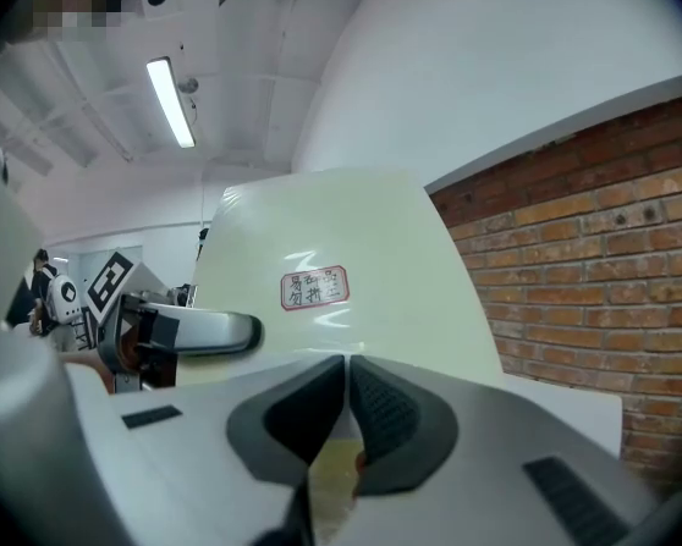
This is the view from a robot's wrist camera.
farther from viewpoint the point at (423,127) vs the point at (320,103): point at (320,103)
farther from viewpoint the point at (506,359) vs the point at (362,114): point at (362,114)
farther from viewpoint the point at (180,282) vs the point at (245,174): point at (245,174)
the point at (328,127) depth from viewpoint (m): 1.28
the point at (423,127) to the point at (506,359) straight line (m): 0.86
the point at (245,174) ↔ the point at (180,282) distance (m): 2.04
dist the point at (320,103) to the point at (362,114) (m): 1.00
